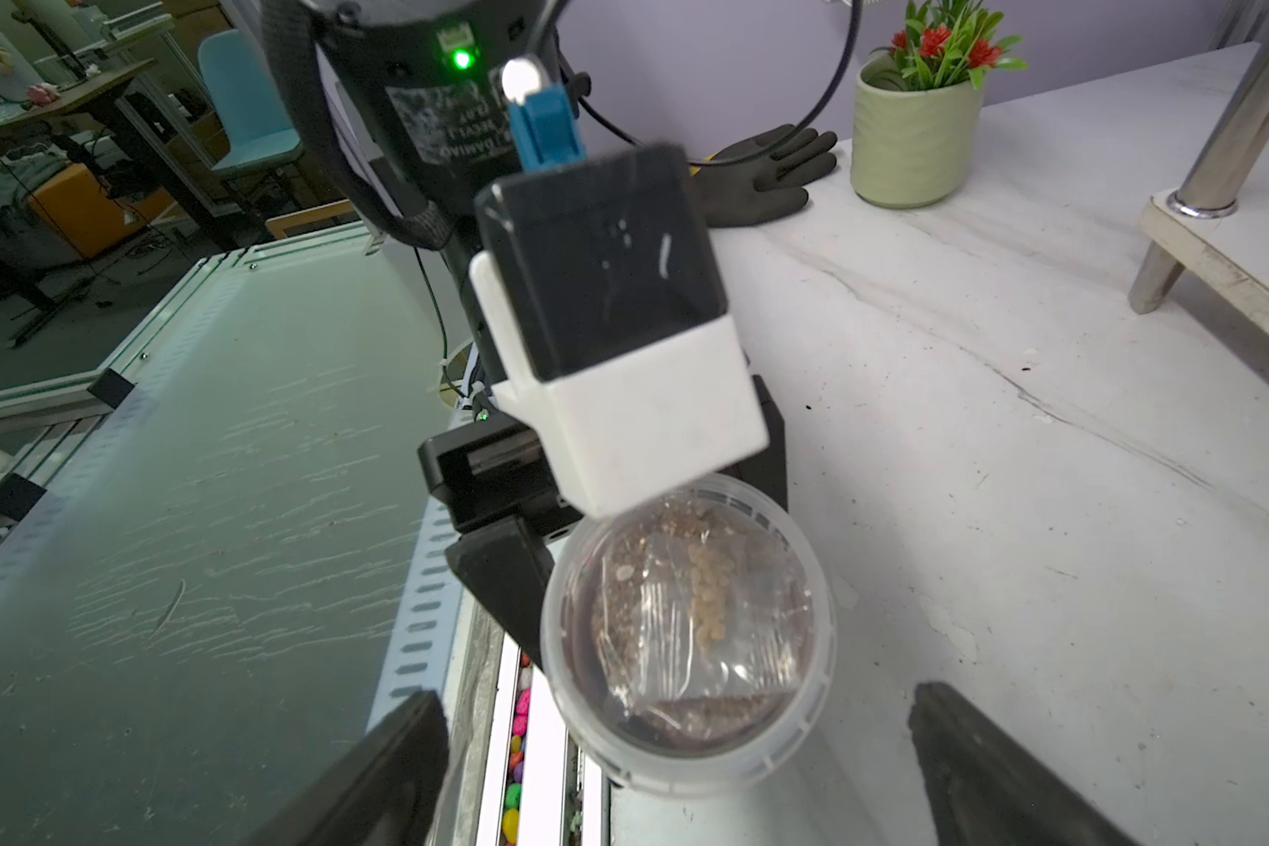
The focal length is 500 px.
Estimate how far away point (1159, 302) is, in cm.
32.8
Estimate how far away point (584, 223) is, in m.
0.06
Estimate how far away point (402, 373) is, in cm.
44.3
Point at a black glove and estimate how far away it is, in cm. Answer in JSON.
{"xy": [749, 194], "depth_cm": 48.0}
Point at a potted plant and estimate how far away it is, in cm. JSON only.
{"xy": [920, 78], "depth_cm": 38.1}
